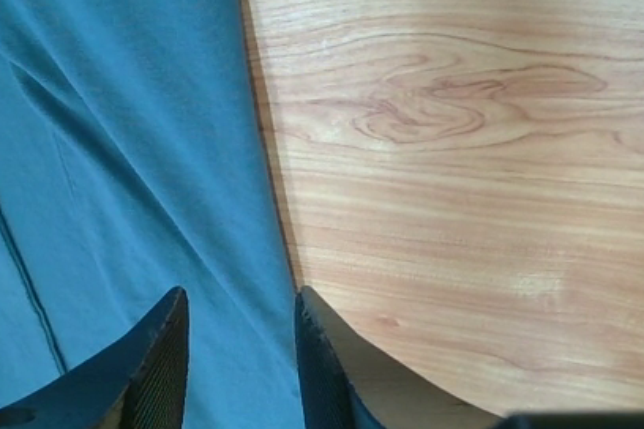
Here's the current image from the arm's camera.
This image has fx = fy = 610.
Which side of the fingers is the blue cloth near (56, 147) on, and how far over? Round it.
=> left by 9 centimetres
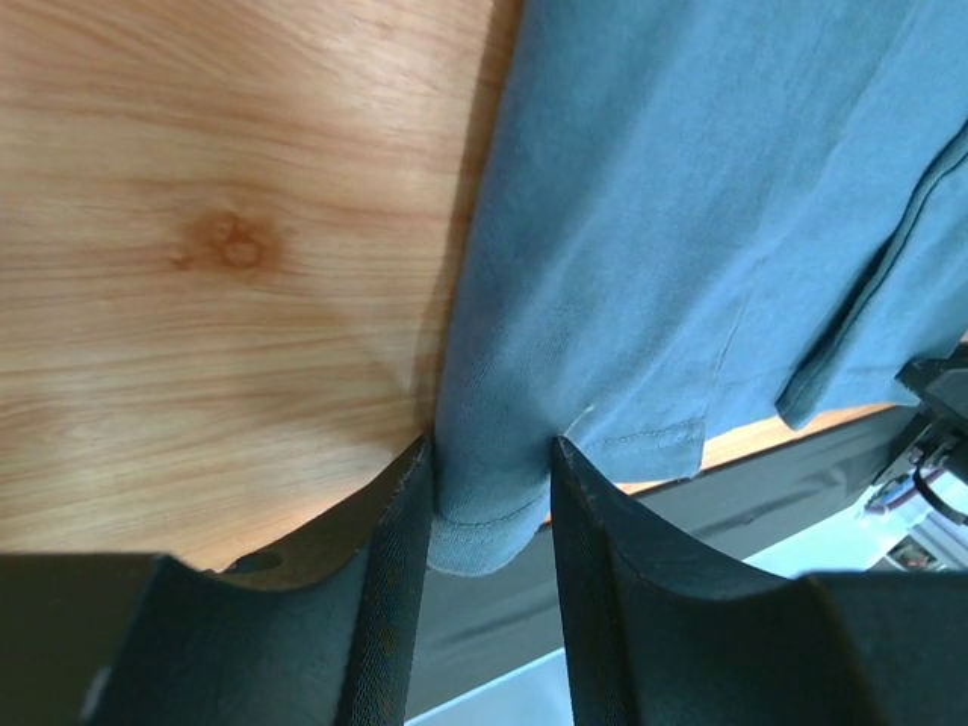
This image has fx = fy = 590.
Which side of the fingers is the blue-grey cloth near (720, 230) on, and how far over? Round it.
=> right by 5 centimetres
